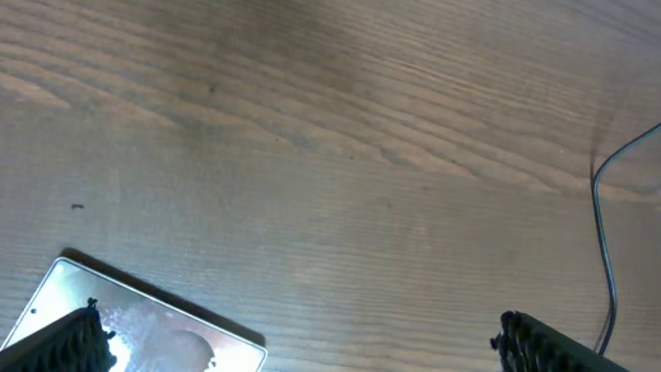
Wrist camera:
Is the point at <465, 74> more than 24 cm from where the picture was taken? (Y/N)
Y
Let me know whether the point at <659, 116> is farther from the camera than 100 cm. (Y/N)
N
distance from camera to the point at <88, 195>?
28.0 cm
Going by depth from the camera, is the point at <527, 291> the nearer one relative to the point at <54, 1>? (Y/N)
N
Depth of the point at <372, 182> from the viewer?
35.8 cm
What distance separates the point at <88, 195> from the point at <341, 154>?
19.4 cm
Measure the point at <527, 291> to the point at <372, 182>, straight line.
19.8 cm
